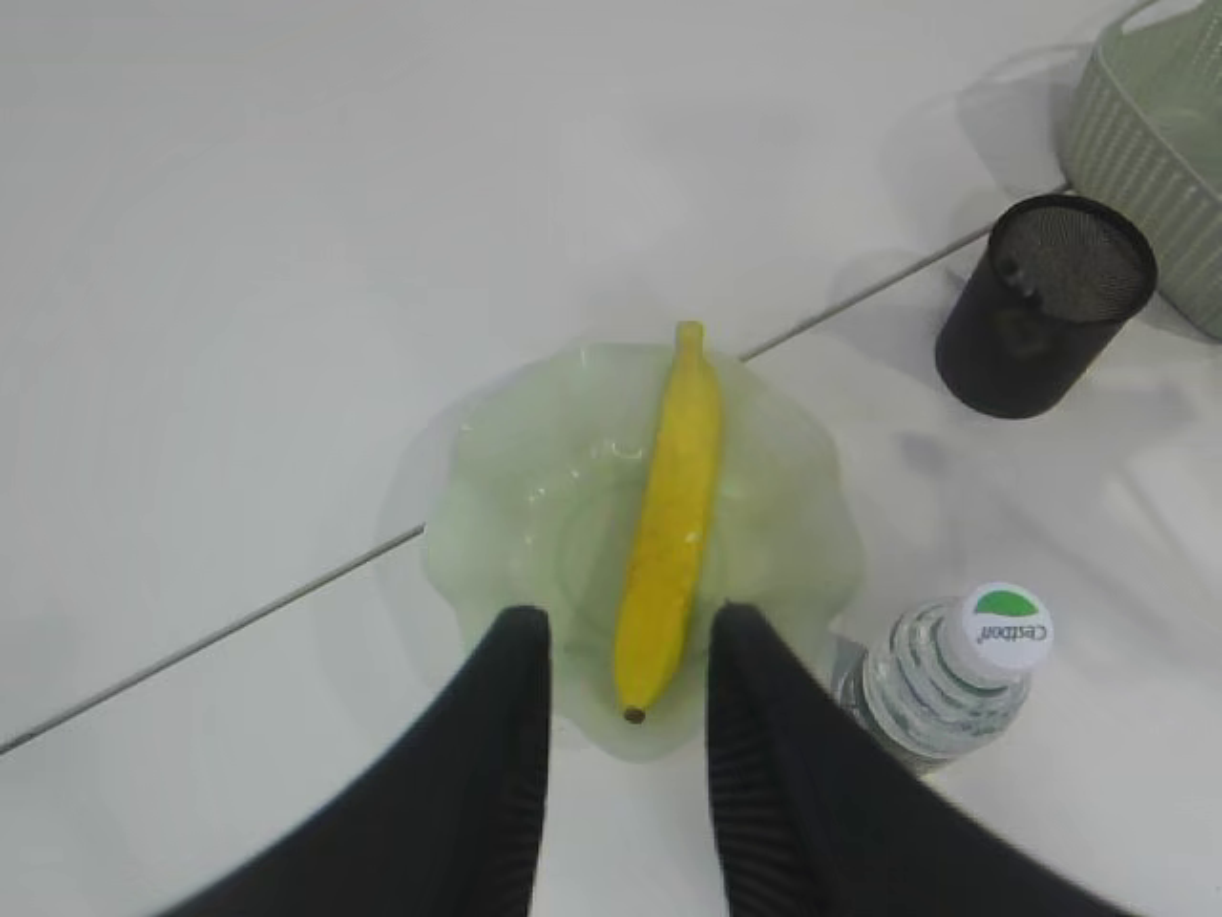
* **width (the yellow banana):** 36 mm
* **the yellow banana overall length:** 186 mm
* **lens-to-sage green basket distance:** 542 mm
